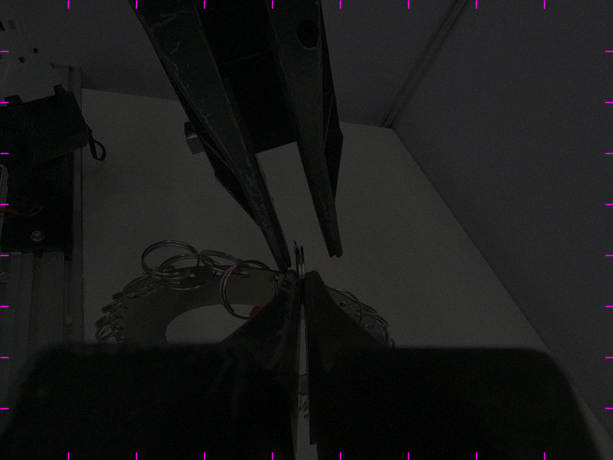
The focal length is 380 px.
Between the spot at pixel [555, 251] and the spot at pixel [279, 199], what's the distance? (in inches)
approx. 19 inches
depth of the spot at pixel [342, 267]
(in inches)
approx. 24 inches
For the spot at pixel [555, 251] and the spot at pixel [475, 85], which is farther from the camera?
the spot at pixel [475, 85]
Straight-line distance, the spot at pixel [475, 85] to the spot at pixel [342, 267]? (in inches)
approx. 20 inches
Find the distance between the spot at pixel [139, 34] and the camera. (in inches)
approx. 27 inches
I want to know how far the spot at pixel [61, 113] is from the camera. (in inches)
approx. 16 inches
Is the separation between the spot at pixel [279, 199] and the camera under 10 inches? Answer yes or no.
no
